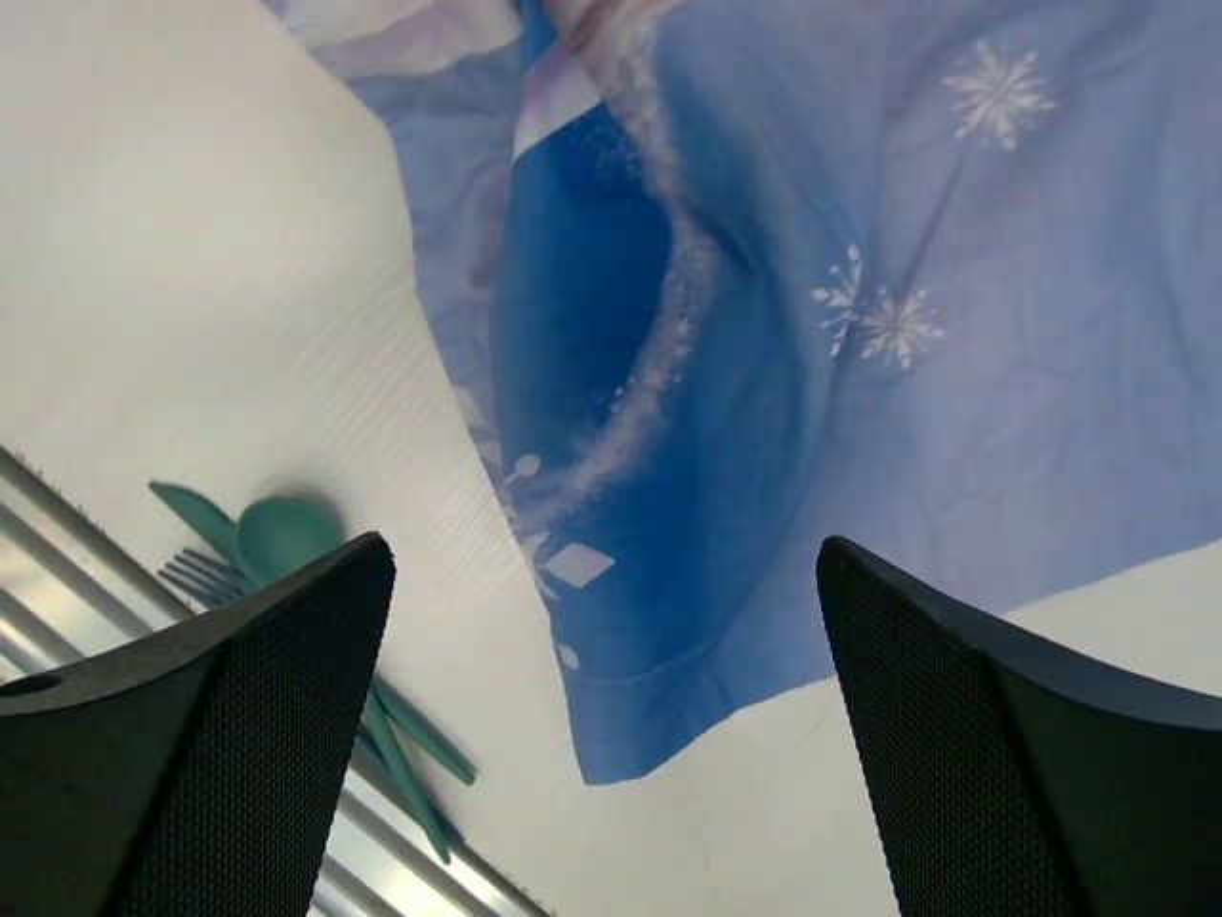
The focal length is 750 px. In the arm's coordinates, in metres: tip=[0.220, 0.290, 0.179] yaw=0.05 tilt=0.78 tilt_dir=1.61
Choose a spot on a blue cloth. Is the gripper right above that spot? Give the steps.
Blue cloth: at (867, 276)
Where the gripper would land: (604, 469)
Offset right in the image ≈ 0.102 m
Offset up in the image ≈ 0.075 m
Image right, in the arm's axes = (cos(yaw), sin(yaw)) = (cos(0.05), sin(0.05)) = (0.999, 0.050)
Image up, in the arm's axes = (-sin(yaw), cos(yaw)) = (-0.050, 0.999)
Move = offset right × image right + offset up × image up = 0.102 × (0.999, 0.050) + 0.075 × (-0.050, 0.999) = (0.098, 0.080) m
Goal = tip + move = (0.220, 0.290) + (0.098, 0.080) = (0.318, 0.370) m
Distance to move = √(0.098² + 0.080²) = 0.127 m
Lined up (within 0.02 m)? 0.127 ≥ 0.02, so no
